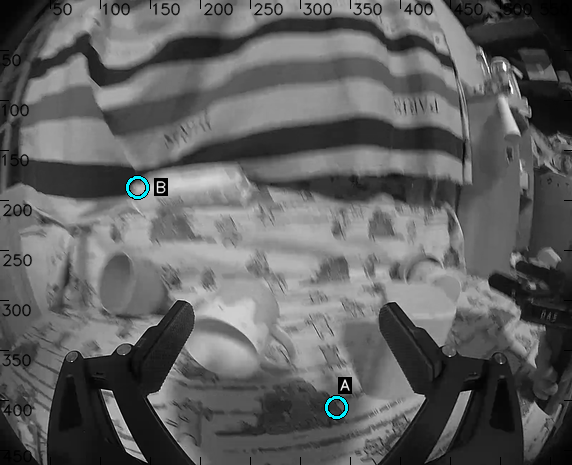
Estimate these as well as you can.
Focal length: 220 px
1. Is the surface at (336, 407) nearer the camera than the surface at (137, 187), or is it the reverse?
surface at (336, 407)
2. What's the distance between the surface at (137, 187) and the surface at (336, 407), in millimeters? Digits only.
405
